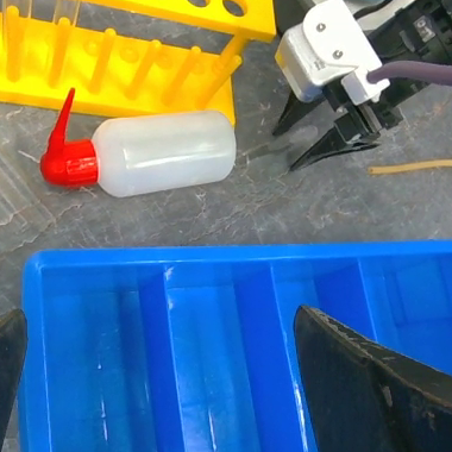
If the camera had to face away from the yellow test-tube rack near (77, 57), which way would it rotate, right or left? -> right
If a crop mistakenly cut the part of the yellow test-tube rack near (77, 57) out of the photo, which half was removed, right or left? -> left
